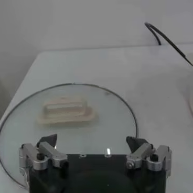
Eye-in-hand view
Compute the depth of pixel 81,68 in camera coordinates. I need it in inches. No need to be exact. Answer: About 21 in.
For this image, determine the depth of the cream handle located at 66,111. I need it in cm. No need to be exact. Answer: About 34 cm.
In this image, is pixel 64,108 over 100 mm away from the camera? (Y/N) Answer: Y.
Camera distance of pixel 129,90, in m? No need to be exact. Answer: About 0.46 m.
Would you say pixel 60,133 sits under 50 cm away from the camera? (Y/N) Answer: Y.
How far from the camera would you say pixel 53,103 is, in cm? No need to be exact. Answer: About 33 cm.
